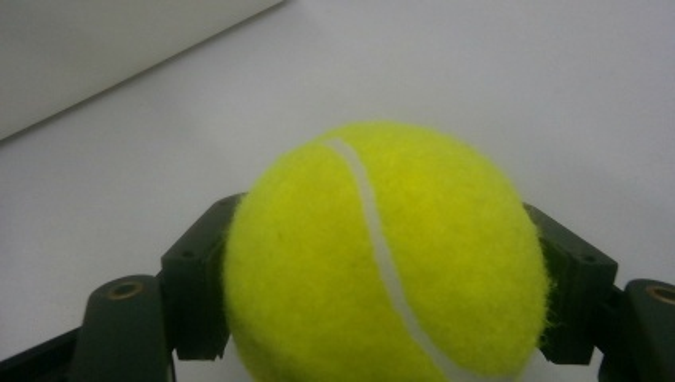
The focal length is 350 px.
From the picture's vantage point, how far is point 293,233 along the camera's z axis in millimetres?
60

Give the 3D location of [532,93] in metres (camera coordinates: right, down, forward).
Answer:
(0.095, -0.047, 0.167)

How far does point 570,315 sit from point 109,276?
0.491 ft

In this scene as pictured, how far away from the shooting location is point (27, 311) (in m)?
0.128

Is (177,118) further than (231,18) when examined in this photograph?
No

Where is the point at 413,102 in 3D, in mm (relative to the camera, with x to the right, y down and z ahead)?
(38, -43, 170)

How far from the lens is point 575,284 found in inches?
2.64

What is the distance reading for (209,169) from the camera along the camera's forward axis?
0.158 metres

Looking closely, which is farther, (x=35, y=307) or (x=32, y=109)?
(x=32, y=109)

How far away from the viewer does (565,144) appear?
148 millimetres

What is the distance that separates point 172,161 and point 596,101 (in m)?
0.201

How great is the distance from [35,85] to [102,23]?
1.77 inches

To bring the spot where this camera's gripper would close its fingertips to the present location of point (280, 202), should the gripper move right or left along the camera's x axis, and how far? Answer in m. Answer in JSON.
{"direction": "left", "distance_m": 0.019}

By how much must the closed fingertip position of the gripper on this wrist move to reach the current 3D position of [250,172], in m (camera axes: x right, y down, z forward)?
(-0.047, -0.015, 0.043)

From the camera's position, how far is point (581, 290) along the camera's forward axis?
6.7cm

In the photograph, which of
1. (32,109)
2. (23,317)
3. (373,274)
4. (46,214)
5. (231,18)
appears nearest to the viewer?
(373,274)

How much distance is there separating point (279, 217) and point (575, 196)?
0.414 feet

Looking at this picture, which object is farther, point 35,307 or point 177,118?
point 177,118

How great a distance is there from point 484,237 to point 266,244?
0.038m

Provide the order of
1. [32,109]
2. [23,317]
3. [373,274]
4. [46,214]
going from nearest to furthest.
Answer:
[373,274], [23,317], [46,214], [32,109]

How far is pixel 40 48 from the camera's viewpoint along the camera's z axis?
0.531 feet

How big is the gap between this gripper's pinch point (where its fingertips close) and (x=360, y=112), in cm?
7.3

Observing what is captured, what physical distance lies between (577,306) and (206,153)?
151mm

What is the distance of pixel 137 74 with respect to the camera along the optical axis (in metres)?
0.198

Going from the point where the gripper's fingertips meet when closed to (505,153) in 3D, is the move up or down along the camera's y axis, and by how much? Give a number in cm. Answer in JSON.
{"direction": "up", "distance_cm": 2.3}

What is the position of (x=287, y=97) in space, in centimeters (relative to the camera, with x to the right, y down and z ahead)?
(-2.6, -4.8, 18.1)

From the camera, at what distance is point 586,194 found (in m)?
0.134
